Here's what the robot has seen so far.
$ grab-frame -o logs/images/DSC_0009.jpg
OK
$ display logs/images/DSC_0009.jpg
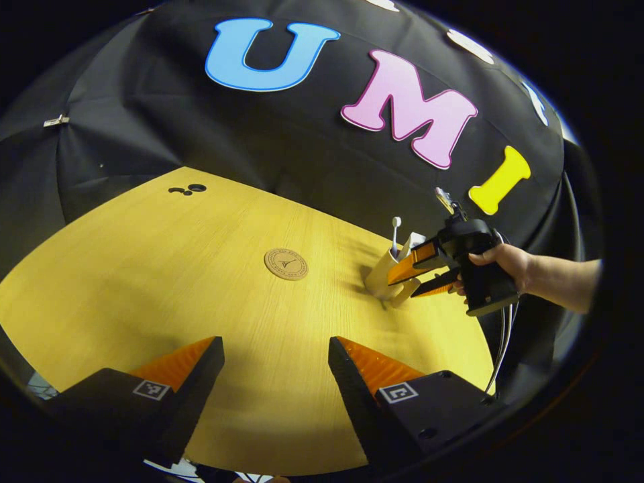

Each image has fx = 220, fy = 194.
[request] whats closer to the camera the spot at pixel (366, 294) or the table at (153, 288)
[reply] the table at (153, 288)
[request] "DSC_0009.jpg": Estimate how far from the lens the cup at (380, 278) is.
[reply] about 42.9 centimetres
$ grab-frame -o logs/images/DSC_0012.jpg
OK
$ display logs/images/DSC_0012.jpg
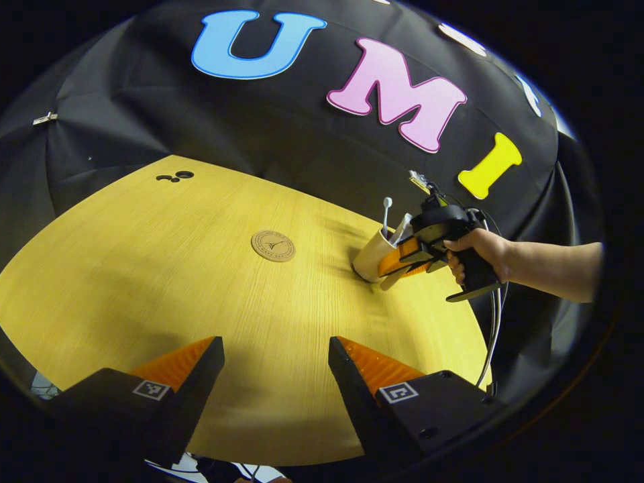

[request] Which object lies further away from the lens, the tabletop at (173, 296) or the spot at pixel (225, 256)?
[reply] the spot at pixel (225, 256)
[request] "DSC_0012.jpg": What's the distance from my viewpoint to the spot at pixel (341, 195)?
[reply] about 66.7 centimetres
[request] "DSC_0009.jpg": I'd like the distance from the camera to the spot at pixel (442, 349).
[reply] about 37.8 centimetres
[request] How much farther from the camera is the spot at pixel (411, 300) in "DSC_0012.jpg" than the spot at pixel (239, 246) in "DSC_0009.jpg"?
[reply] 8.0 centimetres
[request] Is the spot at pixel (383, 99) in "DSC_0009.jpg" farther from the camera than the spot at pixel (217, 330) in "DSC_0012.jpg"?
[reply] yes
